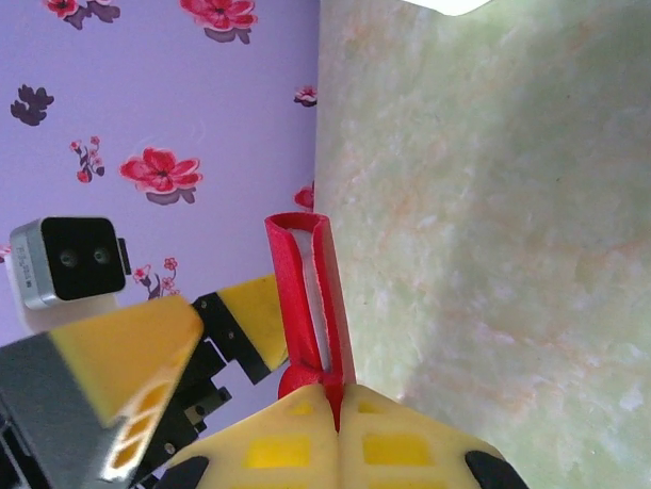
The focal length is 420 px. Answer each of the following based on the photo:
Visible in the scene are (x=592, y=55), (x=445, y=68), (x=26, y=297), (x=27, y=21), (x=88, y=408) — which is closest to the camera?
(x=88, y=408)

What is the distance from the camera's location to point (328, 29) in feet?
1.963

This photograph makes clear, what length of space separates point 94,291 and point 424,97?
0.997 ft

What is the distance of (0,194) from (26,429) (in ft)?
1.959

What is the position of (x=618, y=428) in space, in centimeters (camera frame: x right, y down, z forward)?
(14.8, 9.3, 20.6)

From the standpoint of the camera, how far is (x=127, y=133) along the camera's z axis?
2.067 feet

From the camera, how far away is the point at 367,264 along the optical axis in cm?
47.1

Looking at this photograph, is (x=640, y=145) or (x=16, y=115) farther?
(x=16, y=115)

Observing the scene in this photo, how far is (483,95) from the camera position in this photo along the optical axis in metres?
0.301

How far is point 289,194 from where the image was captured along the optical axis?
72.1cm

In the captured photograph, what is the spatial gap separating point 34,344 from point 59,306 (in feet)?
0.273

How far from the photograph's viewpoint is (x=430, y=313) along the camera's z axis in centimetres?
35.5

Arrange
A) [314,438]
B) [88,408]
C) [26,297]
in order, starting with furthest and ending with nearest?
[26,297] > [88,408] > [314,438]

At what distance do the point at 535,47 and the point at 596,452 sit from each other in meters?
0.238

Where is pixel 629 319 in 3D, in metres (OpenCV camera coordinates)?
(0.151, 0.037, 0.202)

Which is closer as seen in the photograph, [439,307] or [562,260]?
[562,260]

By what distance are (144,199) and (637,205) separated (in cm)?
62.3

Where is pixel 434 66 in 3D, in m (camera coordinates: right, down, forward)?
(0.094, -0.154, 0.357)

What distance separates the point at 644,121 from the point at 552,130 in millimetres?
52

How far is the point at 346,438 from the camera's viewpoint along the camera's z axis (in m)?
0.068

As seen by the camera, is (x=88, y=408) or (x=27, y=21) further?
(x=27, y=21)

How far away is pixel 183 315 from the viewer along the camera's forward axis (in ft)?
0.428

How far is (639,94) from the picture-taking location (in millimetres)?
200
